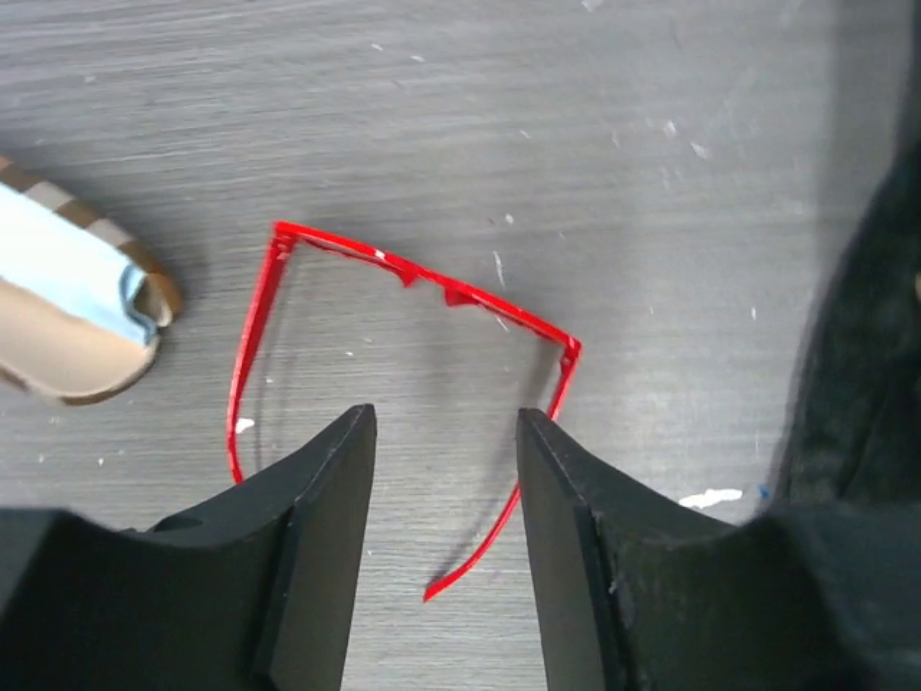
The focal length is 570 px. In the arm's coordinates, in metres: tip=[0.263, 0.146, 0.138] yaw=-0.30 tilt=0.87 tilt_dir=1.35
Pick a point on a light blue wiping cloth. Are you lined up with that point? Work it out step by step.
Light blue wiping cloth: at (55, 259)
Where the gripper would land if lowered vertically: (476, 386)
Error right in the picture ≈ -0.200 m
Error up in the picture ≈ 0.063 m
Picture right, in the arm's axes = (cos(yaw), sin(yaw)) = (cos(-0.30), sin(-0.30)) = (0.955, -0.296)
Picture up, in the arm's axes = (-sin(yaw), cos(yaw)) = (0.296, 0.955)
Move = error right × picture right + error up × picture up = -0.200 × (0.955, -0.296) + 0.063 × (0.296, 0.955) = (-0.172, 0.119) m
Goal = tip + move = (0.263, 0.146) + (-0.172, 0.119) = (0.091, 0.265) m
Distance to move = √((-0.172)² + 0.119²) = 0.209 m
Lined up (within 0.02 m)? 0.209 ≥ 0.02, so no
